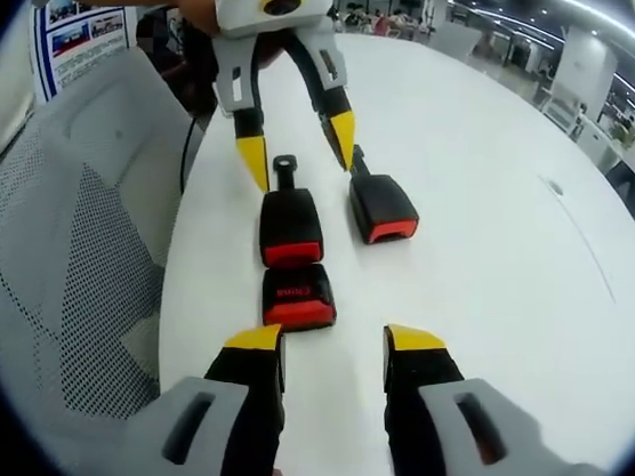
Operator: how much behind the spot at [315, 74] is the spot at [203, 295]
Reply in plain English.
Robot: Taking the spot at [315, 74] as the reference, the spot at [203, 295] is farther away by 3.0 centimeters.
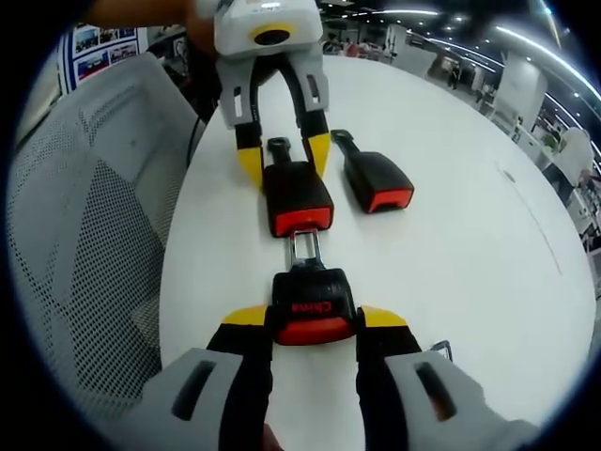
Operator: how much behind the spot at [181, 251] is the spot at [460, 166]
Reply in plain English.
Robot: Taking the spot at [181, 251] as the reference, the spot at [460, 166] is farther away by 10.6 centimeters.
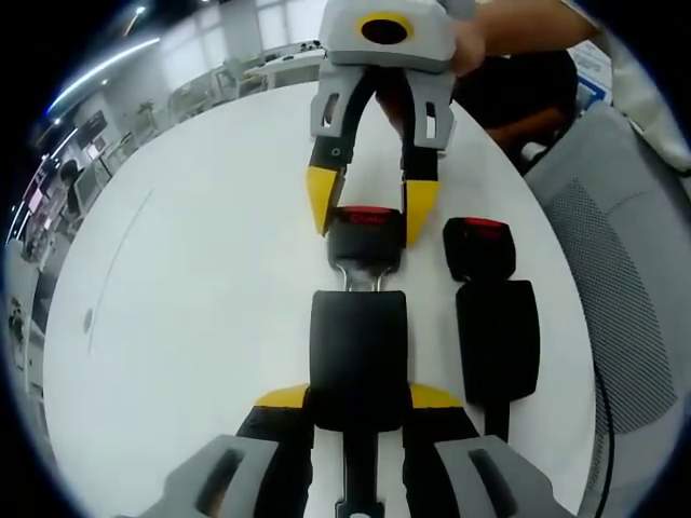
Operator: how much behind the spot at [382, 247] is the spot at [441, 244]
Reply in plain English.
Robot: Taking the spot at [382, 247] as the reference, the spot at [441, 244] is farther away by 2.9 centimeters.
